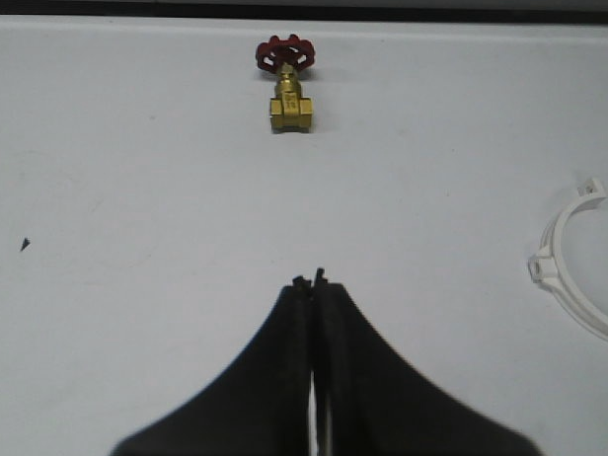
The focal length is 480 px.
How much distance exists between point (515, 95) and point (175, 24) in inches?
13.13

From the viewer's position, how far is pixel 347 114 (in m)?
0.43

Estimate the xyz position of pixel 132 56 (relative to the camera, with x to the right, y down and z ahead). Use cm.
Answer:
(-15.6, -15.6, 43.9)

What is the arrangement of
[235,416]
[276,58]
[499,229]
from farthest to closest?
[276,58] > [499,229] > [235,416]

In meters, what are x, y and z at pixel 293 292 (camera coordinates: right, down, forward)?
(-0.003, 0.016, 0.123)

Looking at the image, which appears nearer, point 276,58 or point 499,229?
point 499,229

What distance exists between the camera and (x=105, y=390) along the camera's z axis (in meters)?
0.31

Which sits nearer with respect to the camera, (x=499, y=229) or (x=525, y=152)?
(x=499, y=229)

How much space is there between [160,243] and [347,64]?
0.803 feet

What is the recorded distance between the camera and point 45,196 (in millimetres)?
370

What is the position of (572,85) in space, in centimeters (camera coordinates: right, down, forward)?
(26.4, -14.0, 47.0)

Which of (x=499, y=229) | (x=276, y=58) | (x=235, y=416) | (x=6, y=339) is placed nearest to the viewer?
(x=235, y=416)

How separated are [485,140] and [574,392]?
214 mm

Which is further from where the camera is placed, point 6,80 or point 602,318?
point 6,80

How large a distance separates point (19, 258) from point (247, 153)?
18.3 cm

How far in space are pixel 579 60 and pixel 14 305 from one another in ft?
1.79

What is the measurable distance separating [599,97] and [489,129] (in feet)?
0.42

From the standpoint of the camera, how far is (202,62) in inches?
17.46

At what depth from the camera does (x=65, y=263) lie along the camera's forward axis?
0.35 m

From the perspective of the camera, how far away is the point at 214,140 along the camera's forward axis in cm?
40.7

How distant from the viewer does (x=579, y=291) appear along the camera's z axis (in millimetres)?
353

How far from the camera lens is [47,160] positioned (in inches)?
15.11

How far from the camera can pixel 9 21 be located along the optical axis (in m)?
0.44
